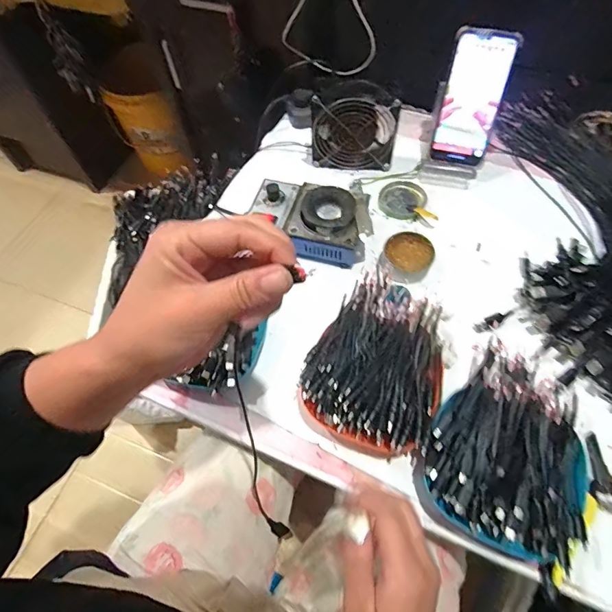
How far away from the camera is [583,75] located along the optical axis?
22.74 inches

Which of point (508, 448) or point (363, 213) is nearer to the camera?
point (508, 448)

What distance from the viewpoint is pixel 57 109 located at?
125.5 cm

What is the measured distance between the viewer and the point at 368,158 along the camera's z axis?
611 millimetres

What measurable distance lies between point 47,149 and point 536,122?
1413 mm

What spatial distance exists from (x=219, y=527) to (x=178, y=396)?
5.78 inches

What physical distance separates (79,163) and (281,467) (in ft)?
4.46

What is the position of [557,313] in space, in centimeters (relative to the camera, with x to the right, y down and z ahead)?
(27.7, 0.9, 45.7)

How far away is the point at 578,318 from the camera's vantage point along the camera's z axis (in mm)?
453

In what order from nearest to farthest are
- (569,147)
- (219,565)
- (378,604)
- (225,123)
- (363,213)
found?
1. (378,604)
2. (219,565)
3. (363,213)
4. (569,147)
5. (225,123)

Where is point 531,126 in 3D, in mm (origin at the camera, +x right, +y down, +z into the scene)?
(340, -270, 626)

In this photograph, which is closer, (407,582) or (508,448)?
(407,582)

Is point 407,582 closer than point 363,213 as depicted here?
Yes

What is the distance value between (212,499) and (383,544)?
23.1 centimetres

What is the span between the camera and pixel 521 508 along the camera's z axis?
35.0 cm

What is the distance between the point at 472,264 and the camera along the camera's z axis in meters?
0.54

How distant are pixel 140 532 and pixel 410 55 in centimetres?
73.7

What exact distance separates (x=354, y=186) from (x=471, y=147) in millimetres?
182

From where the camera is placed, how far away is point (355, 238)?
510mm

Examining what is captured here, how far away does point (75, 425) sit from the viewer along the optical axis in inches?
10.76

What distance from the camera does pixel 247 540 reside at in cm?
45.6

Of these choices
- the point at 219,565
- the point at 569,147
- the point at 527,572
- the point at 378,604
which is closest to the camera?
the point at 378,604

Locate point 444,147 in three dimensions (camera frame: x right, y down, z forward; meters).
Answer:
(0.196, -0.224, 0.588)
